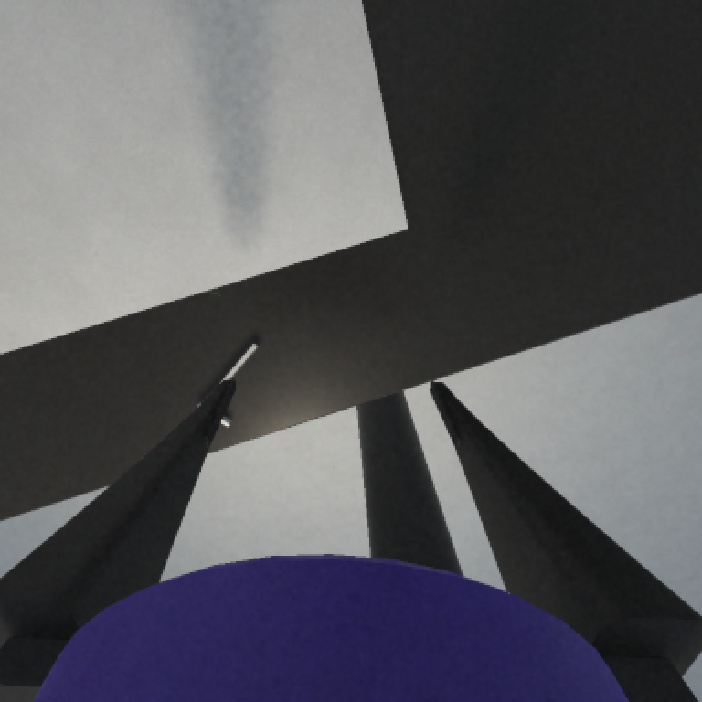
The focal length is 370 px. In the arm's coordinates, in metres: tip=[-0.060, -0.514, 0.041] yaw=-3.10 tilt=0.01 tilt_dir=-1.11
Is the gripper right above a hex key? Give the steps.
Hex key: at (234, 370)
Going straight down, the gripper lands at: (332, 348)
Error right in the picture ≈ -0.046 m
Error up in the picture ≈ -0.011 m
Picture right, in the arm's axes = (cos(yaw), sin(yaw)) = (cos(-3.10), sin(-3.10)) = (-0.999, -0.042)
Picture up, in the arm's axes = (-sin(yaw), cos(yaw)) = (0.042, -0.999)
Move = error right × picture right + error up × picture up = -0.046 × (-0.999, -0.042) + (-0.011) × (0.042, -0.999) = (0.045, 0.013) m
New position = tip + move = (-0.060, -0.514) + (0.045, 0.013) = (-0.015, -0.501) m
Distance to move = √(0.045² + 0.013²) = 0.047 m
Lined up (within 0.02 m)? 0.047 ≥ 0.02, so no
